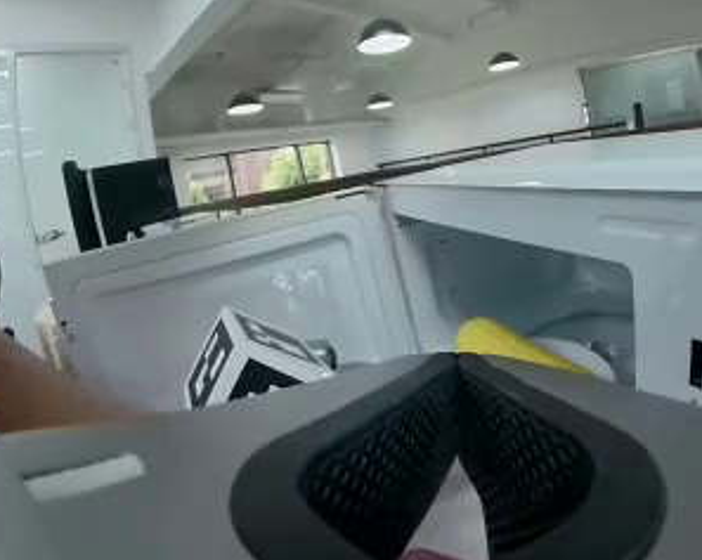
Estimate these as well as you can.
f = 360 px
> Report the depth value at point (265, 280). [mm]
379 mm
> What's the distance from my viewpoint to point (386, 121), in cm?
545.0 cm
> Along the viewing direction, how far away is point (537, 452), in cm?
7.8 cm
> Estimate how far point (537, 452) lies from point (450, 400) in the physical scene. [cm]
3.3 cm
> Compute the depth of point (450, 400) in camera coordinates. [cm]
10.8 cm
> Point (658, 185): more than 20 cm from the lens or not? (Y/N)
N
